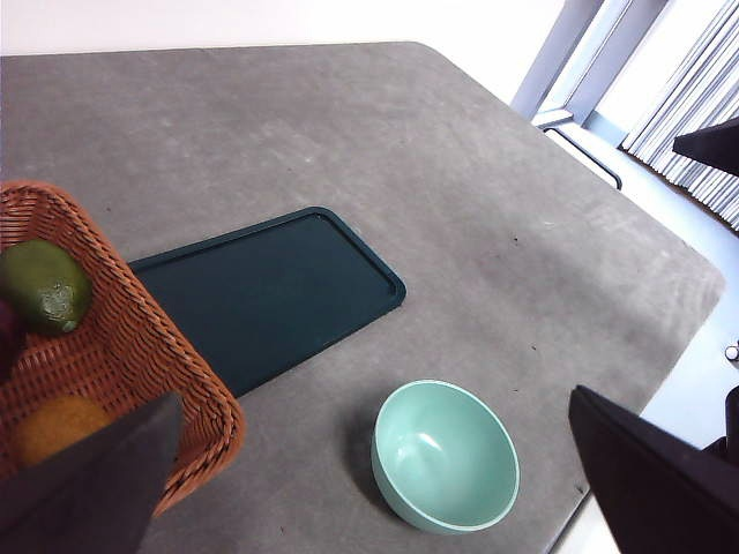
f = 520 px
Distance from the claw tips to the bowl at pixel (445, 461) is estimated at 355 mm.
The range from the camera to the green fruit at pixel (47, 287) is 373 mm.
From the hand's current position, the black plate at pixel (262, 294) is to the left.
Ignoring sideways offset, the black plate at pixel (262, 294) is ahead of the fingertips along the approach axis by 367 mm.
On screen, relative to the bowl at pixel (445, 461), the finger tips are higher.
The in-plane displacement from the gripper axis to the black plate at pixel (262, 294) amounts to 114 mm left and 124 mm down.
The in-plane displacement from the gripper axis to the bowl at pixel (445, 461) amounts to 56 mm right and 234 mm down.
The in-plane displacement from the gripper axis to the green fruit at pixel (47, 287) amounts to 235 mm left and 66 mm down.
